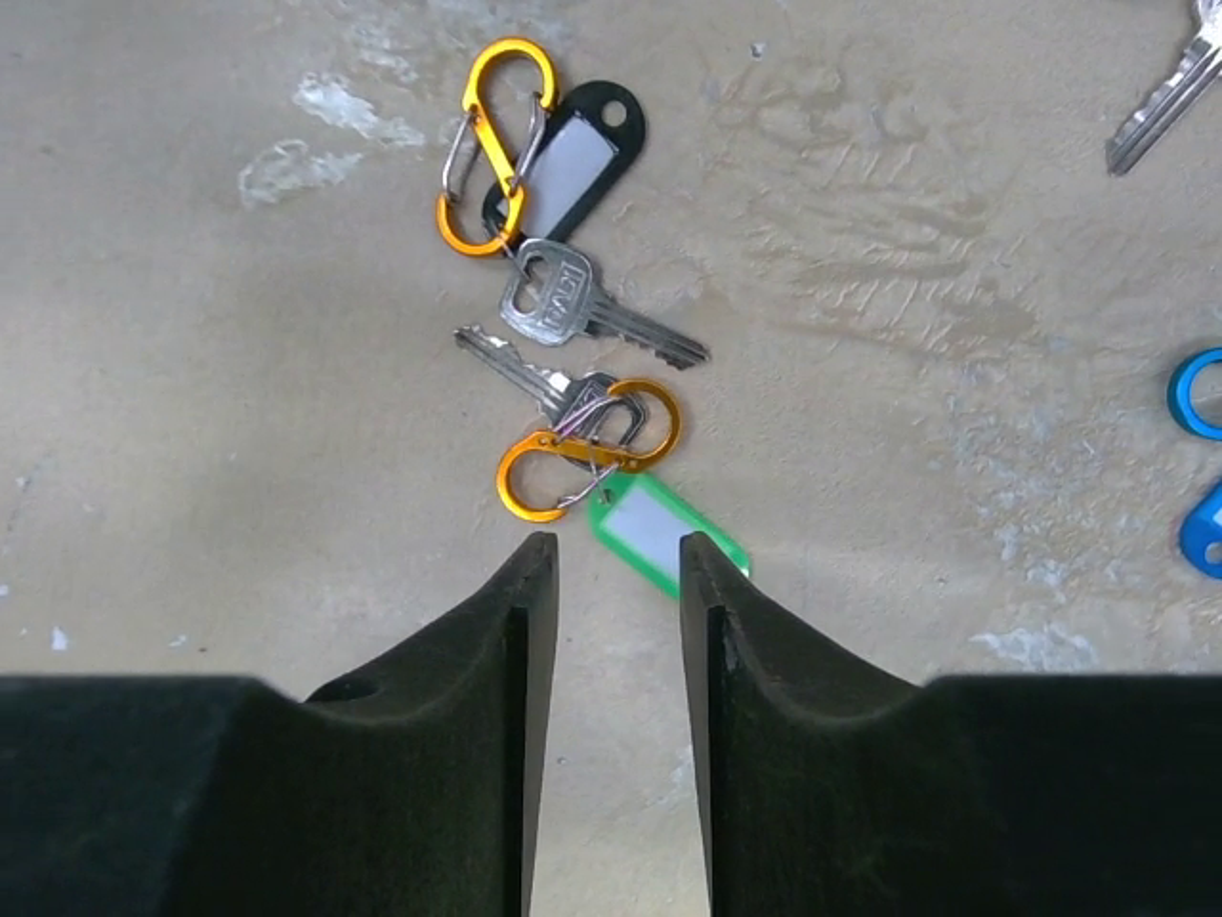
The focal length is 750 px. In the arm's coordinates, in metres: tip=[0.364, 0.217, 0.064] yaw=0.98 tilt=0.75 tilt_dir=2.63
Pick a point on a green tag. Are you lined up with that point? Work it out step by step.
Green tag: at (642, 520)
Going straight down, the gripper lands at: (634, 503)
Error right in the image ≈ 0.003 m
Error up in the image ≈ -0.004 m
Image right, in the arm's axes = (cos(yaw), sin(yaw)) = (cos(0.98), sin(0.98)) = (0.557, 0.830)
Image up, in the arm's axes = (-sin(yaw), cos(yaw)) = (-0.830, 0.557)
Move = error right × image right + error up × image up = 0.003 × (0.557, 0.830) + (-0.004) × (-0.830, 0.557) = (0.005, 0.000) m
New position = tip + move = (0.364, 0.217) + (0.005, 0.000) = (0.369, 0.217) m
Distance to move = √(0.005² + 0.000²) = 0.005 m
Lined up (within 0.02 m)? 0.005 < 0.02, so yes
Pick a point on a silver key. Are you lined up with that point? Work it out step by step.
Silver key: at (569, 306)
Going straight down, the gripper lands at: (634, 503)
Error right in the image ≈ -0.015 m
Error up in the image ≈ 0.050 m
Image right, in the arm's axes = (cos(yaw), sin(yaw)) = (cos(0.98), sin(0.98)) = (0.557, 0.830)
Image up, in the arm's axes = (-sin(yaw), cos(yaw)) = (-0.830, 0.557)
Move = error right × image right + error up × image up = -0.015 × (0.557, 0.830) + 0.050 × (-0.830, 0.557) = (-0.050, 0.015) m
New position = tip + move = (0.364, 0.217) + (-0.050, 0.015) = (0.314, 0.232) m
Distance to move = √((-0.050)² + 0.015²) = 0.052 m
Lined up (within 0.02 m)? 0.052 ≥ 0.02, so no
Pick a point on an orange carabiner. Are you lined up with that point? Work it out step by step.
Orange carabiner: at (503, 48)
Going straight down, the gripper lands at: (634, 503)
Error right in the image ≈ -0.029 m
Error up in the image ≈ 0.110 m
Image right, in the arm's axes = (cos(yaw), sin(yaw)) = (cos(0.98), sin(0.98)) = (0.557, 0.830)
Image up, in the arm's axes = (-sin(yaw), cos(yaw)) = (-0.830, 0.557)
Move = error right × image right + error up × image up = -0.029 × (0.557, 0.830) + 0.110 × (-0.830, 0.557) = (-0.107, 0.037) m
New position = tip + move = (0.364, 0.217) + (-0.107, 0.037) = (0.257, 0.254) m
Distance to move = √((-0.107)² + 0.037²) = 0.113 m
Lined up (within 0.02 m)? 0.113 ≥ 0.02, so no
